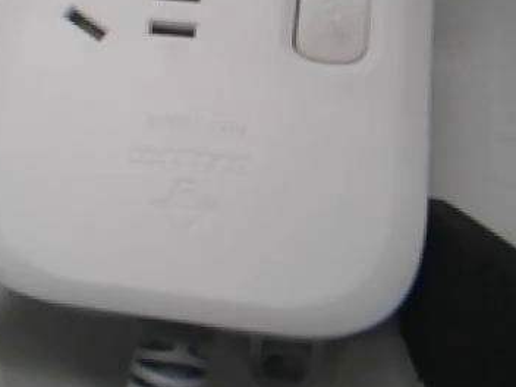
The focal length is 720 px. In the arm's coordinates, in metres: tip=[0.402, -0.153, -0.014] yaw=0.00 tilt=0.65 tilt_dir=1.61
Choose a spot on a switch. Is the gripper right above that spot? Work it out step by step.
Switch: at (333, 9)
Where the gripper would land: (196, 282)
Error right in the image ≈ 0.021 m
Error up in the image ≈ 0.039 m
Image right, in the arm's axes = (cos(yaw), sin(yaw)) = (cos(0.00), sin(0.00)) = (1.000, 0.000)
Image up, in the arm's axes = (-sin(yaw), cos(yaw)) = (0.000, 1.000)
Move = error right × image right + error up × image up = 0.021 × (1.000, 0.000) + 0.039 × (0.000, 1.000) = (0.021, 0.039) m
Target = tip + move = (0.402, -0.153) + (0.021, 0.039) = (0.423, -0.114) m
Distance to move = √(0.021² + 0.039²) = 0.044 m
Lined up (within 0.02 m)? 0.044 ≥ 0.02, so no
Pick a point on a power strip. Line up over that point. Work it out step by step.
Power strip: at (200, 153)
Where the gripper would land: (196, 282)
Error right in the image ≈ 0.001 m
Error up in the image ≈ 0.017 m
Image right, in the arm's axes = (cos(yaw), sin(yaw)) = (cos(0.00), sin(0.00)) = (1.000, 0.000)
Image up, in the arm's axes = (-sin(yaw), cos(yaw)) = (0.000, 1.000)
Move = error right × image right + error up × image up = 0.001 × (1.000, 0.000) + 0.017 × (0.000, 1.000) = (0.001, 0.017) m
Target = tip + move = (0.402, -0.153) + (0.001, 0.017) = (0.403, -0.136) m
Distance to move = √(0.001² + 0.017²) = 0.017 m
Lined up before the move (within 0.02 m)? 0.017 < 0.02, so yes
